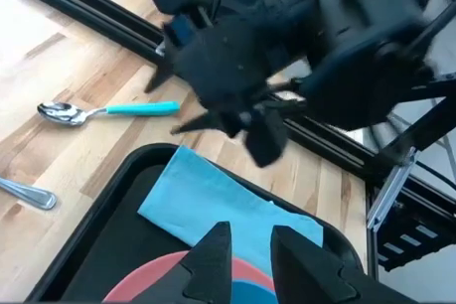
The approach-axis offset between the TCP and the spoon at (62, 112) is 30cm.
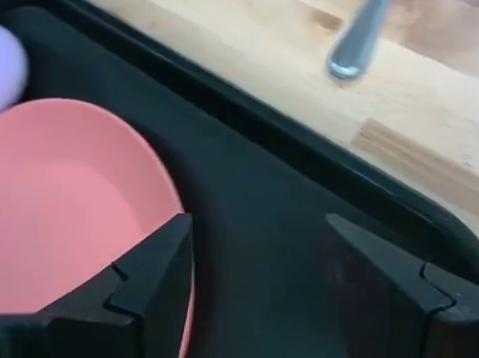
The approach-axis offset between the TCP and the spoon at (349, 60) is 15cm.
